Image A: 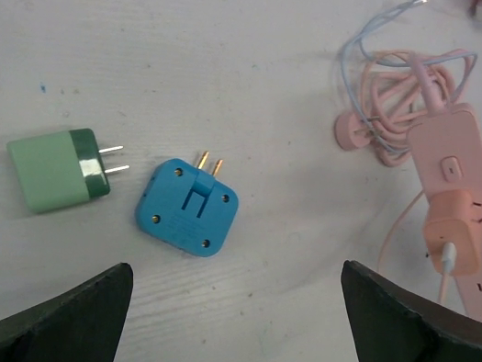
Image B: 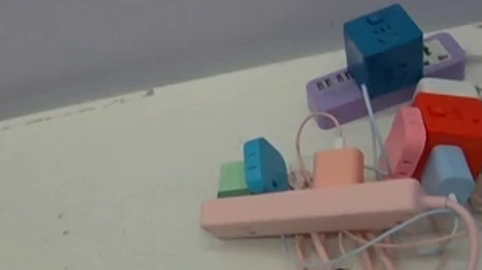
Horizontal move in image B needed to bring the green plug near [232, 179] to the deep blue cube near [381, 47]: right.
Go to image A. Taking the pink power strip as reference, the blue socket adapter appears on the left side in the photo.
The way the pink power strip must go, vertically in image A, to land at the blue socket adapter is down.
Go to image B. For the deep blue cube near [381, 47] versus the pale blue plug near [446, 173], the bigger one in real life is the deep blue cube.
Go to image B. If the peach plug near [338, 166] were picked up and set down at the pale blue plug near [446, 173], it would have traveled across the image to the right.
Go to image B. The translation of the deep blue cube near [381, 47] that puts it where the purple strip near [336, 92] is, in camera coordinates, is 2 cm left, 3 cm down and 7 cm forward.
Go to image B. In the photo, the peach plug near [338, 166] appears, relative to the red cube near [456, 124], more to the left.
